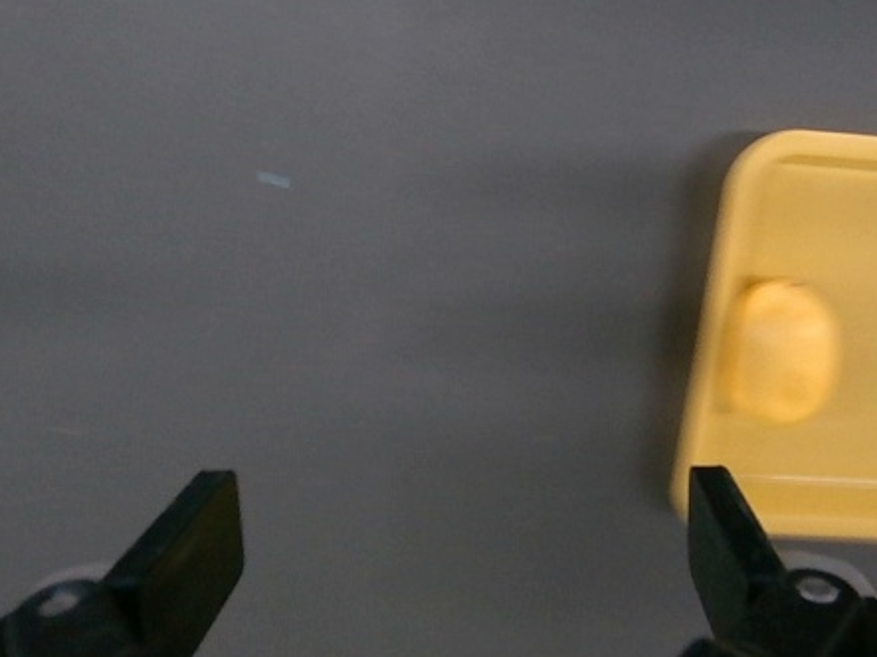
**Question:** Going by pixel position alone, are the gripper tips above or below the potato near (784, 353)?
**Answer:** below

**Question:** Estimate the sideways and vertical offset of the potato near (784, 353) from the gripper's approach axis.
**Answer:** right by 16.6 cm / down by 3.5 cm

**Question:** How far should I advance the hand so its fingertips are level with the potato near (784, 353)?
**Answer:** about 27.8 cm

